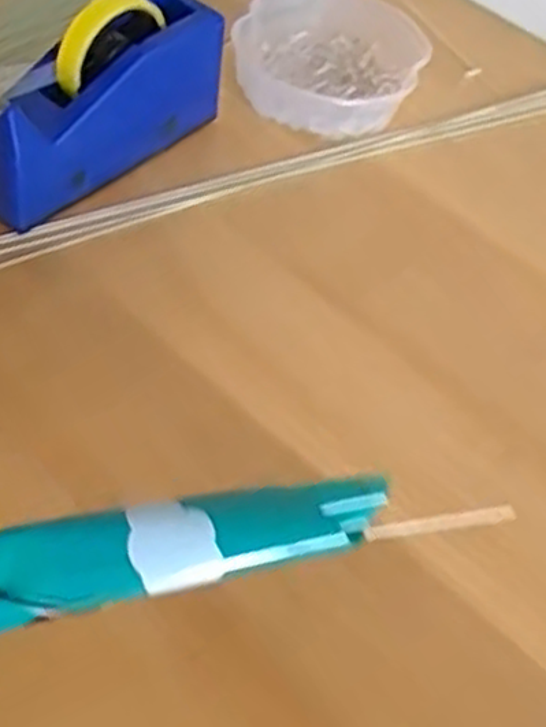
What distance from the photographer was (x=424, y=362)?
2.040ft

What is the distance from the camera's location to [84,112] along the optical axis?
0.613 meters

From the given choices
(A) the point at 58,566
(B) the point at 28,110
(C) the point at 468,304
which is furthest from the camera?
(C) the point at 468,304

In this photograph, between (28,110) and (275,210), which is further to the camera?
(275,210)

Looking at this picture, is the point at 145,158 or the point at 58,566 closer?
the point at 58,566

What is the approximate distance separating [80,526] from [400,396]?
257 millimetres

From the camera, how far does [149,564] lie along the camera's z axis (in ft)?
1.361

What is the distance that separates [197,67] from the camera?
0.670 m

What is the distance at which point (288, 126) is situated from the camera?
74.5 cm

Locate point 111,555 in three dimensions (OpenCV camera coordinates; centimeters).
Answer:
(-7.1, 8.4, 41.3)

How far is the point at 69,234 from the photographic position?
648mm

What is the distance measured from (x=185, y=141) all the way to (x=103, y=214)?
10.9 cm

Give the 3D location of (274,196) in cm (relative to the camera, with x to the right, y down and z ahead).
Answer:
(0.1, -12.3, 68.2)

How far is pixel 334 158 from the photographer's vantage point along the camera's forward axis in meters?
0.748

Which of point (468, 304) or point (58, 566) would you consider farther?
point (468, 304)

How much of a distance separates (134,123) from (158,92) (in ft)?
0.091

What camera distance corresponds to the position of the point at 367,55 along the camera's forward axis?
801 millimetres

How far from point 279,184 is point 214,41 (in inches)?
4.51

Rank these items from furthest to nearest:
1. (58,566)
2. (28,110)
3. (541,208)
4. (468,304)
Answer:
(541,208) > (468,304) > (28,110) > (58,566)

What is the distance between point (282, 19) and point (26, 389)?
43.4 cm

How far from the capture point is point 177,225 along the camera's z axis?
0.651 meters

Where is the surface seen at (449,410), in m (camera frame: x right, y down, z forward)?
(0.110, 0.029, 0.603)

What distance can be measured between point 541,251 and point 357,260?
150 mm
